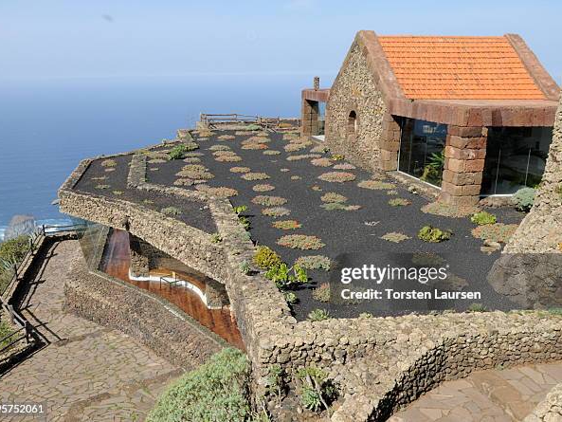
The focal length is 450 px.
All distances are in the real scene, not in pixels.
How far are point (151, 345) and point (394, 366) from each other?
1366 cm

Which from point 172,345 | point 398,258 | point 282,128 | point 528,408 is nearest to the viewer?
point 528,408

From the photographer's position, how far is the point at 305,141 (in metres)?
38.7

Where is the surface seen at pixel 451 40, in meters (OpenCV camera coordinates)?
(11.13, -11.14, 29.24)

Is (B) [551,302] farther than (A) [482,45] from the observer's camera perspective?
No

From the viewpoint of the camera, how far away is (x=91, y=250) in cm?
3056

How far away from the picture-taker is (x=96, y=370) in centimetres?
1967

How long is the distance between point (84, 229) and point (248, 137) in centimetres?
1789

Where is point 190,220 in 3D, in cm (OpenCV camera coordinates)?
(-402, 42, 1989)

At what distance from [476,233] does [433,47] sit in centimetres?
1554

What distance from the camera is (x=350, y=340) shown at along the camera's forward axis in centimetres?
1107

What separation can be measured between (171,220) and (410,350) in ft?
39.4

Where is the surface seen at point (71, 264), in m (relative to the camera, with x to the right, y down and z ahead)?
(-13.77, 3.49, 29.27)

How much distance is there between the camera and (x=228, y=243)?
16580 millimetres

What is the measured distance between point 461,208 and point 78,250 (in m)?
26.0

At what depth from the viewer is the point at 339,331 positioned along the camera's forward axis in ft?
37.0

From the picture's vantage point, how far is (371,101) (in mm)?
27261

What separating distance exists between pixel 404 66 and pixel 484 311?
1856 cm

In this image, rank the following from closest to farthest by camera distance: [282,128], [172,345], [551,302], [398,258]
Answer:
[551,302], [398,258], [172,345], [282,128]

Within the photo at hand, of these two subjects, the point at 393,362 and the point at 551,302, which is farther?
the point at 551,302

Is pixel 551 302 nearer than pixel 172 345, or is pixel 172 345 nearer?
pixel 551 302

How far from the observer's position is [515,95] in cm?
2643

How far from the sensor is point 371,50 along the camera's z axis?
27.4 metres
